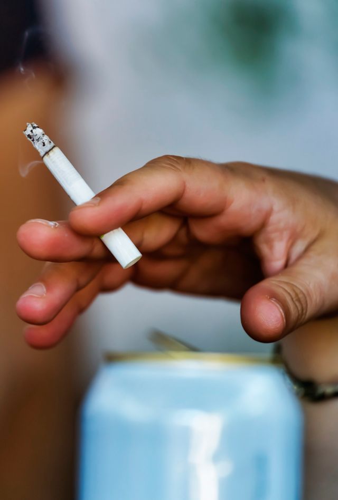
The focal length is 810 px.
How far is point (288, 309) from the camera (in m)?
0.21
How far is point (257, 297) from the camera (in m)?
0.21
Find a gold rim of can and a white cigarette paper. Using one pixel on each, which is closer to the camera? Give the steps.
Gold rim of can: at (193, 357), depth ~ 26.9 cm
White cigarette paper: at (80, 192), depth ~ 20.4 cm
Comparison: 20.4 < 26.9
Closer to the camera: white cigarette paper
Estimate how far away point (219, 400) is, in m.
0.25
